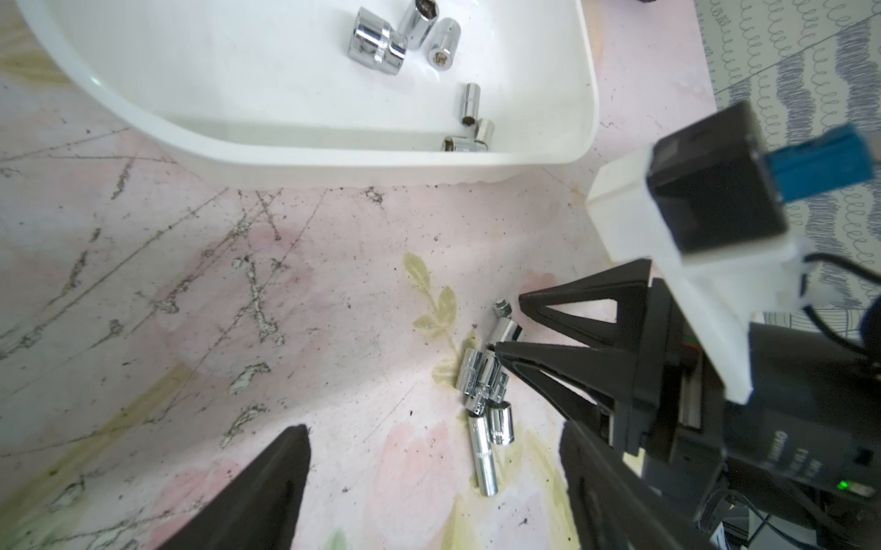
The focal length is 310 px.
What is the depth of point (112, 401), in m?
0.12
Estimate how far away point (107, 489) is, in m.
0.12
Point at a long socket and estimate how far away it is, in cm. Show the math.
Position in the image: (481, 458)
Endpoints: (477, 415), (489, 496)
Size in the image = √((489 − 477)² + (496 − 415)²) = 82 px
Real size ≈ 4.9 cm
Distance = focal length × real size ÷ size in the image = 310 × 4.9 ÷ 82 = 18.5 cm
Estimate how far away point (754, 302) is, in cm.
11.4
